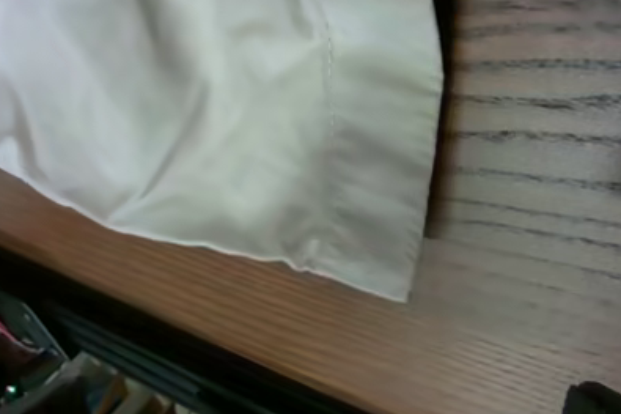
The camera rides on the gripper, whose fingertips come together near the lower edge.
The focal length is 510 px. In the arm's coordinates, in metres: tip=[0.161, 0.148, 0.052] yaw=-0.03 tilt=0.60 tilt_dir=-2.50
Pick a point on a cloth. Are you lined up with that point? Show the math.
Cloth: pixel (194, 79)
Where the gripper would land if lowered vertically: (440, 201)
Gap right in the picture ≈ -0.077 m
Gap up in the picture ≈ 0.015 m
Picture right, in the arm's axes = (cos(yaw), sin(yaw)) = (cos(-0.03), sin(-0.03)) = (1.000, -0.030)
Picture up, in the arm's axes = (-sin(yaw), cos(yaw)) = (0.030, 1.000)
Move = gap right × picture right + gap up × picture up = -0.077 × (1.000, -0.030) + 0.015 × (0.030, 1.000) = (-0.077, 0.017) m
New position = tip + move = (0.161, 0.148) + (-0.077, 0.017) = (0.084, 0.165) m
Length of the move = √((-0.077)² + 0.017²) = 0.079 m
Lined up (within 0.02 m)? 0.079 ≥ 0.02, so no
